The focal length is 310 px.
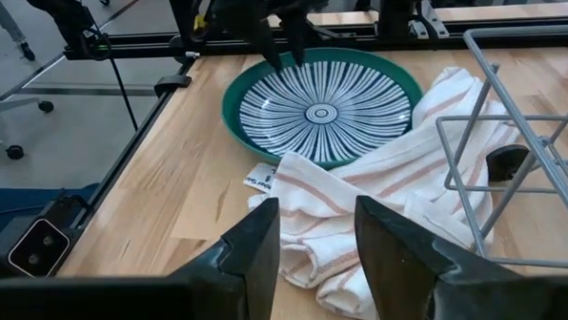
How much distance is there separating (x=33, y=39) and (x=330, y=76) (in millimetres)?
3322

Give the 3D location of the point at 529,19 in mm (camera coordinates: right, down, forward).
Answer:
(435, -248, 540)

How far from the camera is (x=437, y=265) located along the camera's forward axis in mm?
60

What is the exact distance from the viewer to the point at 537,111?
39.2cm

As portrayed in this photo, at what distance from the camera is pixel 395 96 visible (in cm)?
38.3

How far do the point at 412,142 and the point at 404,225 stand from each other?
0.225 metres

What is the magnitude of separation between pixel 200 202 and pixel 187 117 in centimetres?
16.9

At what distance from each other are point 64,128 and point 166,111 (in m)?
1.752

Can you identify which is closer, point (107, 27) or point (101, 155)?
point (101, 155)

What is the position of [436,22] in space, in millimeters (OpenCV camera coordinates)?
(274, -245, 547)

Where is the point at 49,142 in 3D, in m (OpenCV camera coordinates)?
(-1.313, -0.096, 1.718)

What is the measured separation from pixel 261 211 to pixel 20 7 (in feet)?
11.905

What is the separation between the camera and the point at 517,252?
263mm

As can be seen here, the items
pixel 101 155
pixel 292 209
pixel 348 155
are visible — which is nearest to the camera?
pixel 292 209

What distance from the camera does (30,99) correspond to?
78.33 inches

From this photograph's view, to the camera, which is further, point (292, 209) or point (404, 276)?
point (292, 209)

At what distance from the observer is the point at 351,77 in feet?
1.393

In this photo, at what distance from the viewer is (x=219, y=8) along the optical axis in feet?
1.089

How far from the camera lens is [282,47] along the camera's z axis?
1.782 feet

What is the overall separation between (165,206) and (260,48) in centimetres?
23.8

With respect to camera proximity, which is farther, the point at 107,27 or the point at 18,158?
the point at 107,27

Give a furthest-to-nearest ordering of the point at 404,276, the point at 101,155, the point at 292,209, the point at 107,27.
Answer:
the point at 107,27 → the point at 101,155 → the point at 292,209 → the point at 404,276

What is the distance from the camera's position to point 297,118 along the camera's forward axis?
38.9 cm
